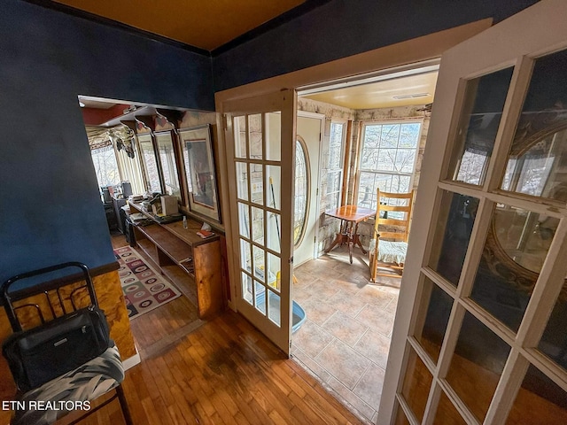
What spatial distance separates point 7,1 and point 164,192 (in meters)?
2.40

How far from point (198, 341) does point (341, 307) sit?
147 centimetres

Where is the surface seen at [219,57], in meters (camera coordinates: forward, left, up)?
(1.68, 0.48, 1.17)

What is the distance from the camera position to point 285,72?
1304 millimetres

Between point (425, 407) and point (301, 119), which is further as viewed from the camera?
point (301, 119)

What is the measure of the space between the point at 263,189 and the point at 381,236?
7.08ft

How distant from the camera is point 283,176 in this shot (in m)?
1.45

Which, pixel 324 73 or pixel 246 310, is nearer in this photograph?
pixel 324 73

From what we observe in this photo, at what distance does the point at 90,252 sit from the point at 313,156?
249cm

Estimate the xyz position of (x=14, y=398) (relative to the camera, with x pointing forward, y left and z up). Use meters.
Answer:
(1.10, 1.32, -0.92)

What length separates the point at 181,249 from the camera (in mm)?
2514

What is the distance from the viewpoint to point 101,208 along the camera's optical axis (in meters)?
1.42

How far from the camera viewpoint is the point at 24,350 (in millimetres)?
1125

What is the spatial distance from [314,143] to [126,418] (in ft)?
9.86

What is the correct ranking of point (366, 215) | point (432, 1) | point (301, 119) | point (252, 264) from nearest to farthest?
1. point (432, 1)
2. point (252, 264)
3. point (301, 119)
4. point (366, 215)

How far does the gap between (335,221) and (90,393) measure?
3369 millimetres

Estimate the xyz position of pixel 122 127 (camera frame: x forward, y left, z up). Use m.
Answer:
(4.07, 2.93, 1.54)

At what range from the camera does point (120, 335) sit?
1.65 m

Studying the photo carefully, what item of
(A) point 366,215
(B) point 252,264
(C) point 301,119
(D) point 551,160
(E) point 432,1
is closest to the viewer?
(D) point 551,160

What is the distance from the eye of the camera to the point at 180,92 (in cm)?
162

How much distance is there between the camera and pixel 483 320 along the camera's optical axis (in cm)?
66

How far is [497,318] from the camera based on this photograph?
0.66m

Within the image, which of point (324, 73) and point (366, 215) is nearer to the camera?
point (324, 73)
